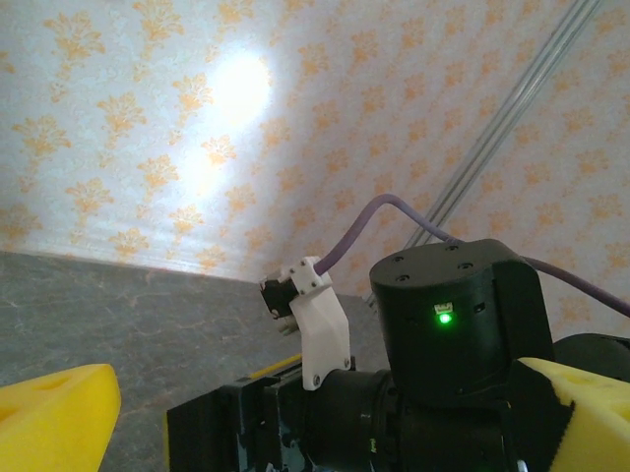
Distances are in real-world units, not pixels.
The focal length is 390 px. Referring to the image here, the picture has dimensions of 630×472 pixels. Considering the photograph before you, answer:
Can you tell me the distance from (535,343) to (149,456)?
0.36m

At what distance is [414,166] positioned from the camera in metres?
0.83

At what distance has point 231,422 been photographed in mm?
203

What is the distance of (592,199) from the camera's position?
2.369ft

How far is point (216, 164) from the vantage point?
1.967ft

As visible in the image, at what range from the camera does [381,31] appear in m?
0.61

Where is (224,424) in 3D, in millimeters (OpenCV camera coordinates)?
(-46, 101, 208)

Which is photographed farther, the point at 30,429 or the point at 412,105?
the point at 412,105

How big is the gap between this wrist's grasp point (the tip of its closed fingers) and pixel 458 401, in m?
0.10

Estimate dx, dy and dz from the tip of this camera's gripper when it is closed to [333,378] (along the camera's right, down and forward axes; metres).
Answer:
(0.012, 0.048, 0.134)

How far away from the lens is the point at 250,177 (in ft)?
2.11

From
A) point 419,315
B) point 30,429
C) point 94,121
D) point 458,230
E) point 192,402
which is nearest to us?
point 30,429

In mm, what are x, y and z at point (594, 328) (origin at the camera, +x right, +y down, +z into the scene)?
(505, 164, 682)

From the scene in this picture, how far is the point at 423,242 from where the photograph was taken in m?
0.94

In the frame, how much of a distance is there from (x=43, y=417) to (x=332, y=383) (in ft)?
0.57

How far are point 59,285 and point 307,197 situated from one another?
0.42m

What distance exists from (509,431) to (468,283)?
0.227 ft

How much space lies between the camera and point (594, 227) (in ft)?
2.34

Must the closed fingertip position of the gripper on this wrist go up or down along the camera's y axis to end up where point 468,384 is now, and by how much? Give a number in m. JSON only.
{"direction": "down", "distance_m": 0.029}

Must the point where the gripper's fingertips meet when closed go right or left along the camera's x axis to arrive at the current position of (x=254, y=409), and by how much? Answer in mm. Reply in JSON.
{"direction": "left", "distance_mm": 31}

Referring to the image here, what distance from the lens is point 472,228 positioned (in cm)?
88.4

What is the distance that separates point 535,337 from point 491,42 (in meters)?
0.75

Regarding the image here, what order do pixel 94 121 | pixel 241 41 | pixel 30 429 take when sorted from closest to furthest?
pixel 30 429
pixel 94 121
pixel 241 41

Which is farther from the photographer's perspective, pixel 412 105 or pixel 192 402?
pixel 412 105

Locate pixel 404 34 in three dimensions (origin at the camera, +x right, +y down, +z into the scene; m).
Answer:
(0.155, -0.335, 0.637)

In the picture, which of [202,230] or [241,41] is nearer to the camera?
[241,41]

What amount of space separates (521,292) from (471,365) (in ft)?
0.12
